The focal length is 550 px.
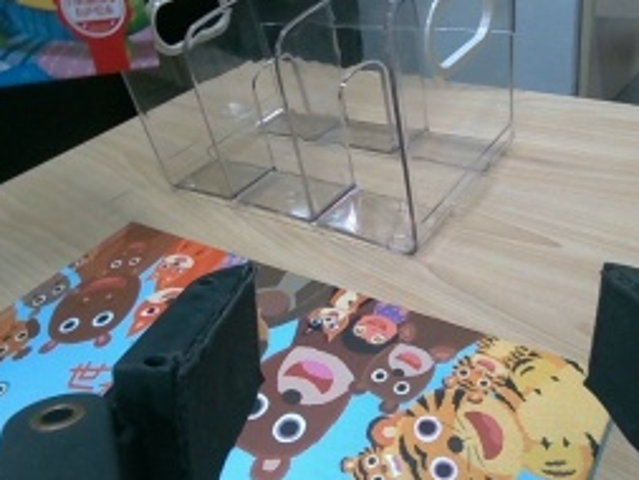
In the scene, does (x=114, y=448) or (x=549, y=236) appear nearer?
(x=114, y=448)

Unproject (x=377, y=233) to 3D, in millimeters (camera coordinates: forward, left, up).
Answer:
(346, -38, 4)

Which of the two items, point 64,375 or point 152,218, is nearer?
point 64,375

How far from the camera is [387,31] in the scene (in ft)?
0.82

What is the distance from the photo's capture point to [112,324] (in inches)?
9.92

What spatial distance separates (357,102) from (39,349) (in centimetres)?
36.3

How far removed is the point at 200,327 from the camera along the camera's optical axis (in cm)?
7.9

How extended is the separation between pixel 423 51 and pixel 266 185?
0.18 meters

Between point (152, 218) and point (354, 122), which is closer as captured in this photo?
point (152, 218)

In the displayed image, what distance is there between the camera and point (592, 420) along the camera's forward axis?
155 millimetres

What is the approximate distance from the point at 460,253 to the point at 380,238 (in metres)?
0.05

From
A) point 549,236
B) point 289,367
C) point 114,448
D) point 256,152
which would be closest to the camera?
point 114,448

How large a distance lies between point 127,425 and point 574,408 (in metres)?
0.14

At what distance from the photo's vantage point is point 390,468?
0.527ft

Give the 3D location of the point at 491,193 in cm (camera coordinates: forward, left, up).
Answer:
(35.9, -11.5, 3.1)

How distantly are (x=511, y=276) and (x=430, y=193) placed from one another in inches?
2.69

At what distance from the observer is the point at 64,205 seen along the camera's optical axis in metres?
0.49

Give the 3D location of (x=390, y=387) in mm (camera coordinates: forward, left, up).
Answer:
(185, -25, -51)

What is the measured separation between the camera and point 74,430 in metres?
0.06

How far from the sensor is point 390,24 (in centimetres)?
24.9

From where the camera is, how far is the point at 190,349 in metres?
0.07

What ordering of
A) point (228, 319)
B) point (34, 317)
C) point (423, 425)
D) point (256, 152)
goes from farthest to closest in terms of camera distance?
point (256, 152) → point (34, 317) → point (423, 425) → point (228, 319)

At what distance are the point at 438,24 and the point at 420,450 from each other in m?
0.21
